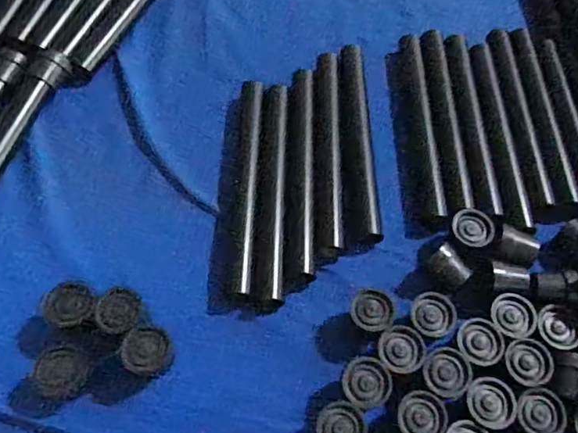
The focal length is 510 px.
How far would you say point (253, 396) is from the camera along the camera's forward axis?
0.39 metres

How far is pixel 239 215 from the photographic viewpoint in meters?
0.44

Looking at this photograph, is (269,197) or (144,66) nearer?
(269,197)

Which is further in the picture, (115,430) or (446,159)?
(446,159)

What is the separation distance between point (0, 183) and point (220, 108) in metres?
0.20

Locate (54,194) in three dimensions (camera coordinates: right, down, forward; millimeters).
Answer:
(-204, -20, 464)

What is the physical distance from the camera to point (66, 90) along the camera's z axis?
0.51m

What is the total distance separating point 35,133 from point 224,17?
0.754 feet

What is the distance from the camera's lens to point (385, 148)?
0.48 meters

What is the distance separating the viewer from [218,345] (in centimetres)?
39.7

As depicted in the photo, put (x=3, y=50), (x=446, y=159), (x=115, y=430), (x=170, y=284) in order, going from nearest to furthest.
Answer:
(x=115, y=430) → (x=170, y=284) → (x=446, y=159) → (x=3, y=50)

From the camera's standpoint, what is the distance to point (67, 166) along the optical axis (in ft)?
1.56

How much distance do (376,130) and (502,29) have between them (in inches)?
7.73

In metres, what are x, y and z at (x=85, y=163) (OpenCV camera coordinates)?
(-0.185, -0.048, 0.481)

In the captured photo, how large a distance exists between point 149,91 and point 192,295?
0.730 ft

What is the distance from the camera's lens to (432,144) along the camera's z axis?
1.558 feet

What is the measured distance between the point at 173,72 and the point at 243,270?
23.7 centimetres

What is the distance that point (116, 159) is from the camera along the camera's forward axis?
0.49m

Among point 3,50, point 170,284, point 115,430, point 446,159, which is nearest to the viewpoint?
point 115,430

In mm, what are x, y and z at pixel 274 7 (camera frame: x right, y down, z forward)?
(-15, -234, 575)

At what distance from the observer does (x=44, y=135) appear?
486mm

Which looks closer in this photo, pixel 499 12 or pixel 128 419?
pixel 128 419

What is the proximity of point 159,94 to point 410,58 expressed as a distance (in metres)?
0.26
